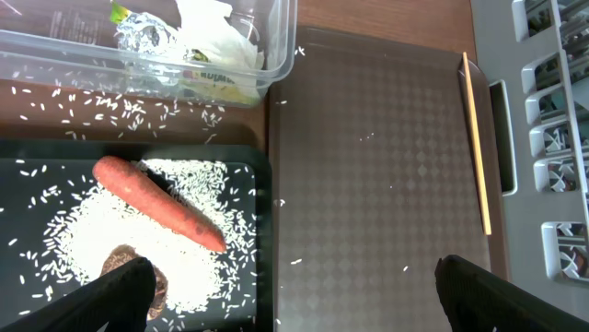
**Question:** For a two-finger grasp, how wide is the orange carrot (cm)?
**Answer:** roughly 2.3 cm

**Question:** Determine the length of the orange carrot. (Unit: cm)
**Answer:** My estimate is 13.4 cm.

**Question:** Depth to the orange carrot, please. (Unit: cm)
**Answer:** Estimated at 25.2 cm.

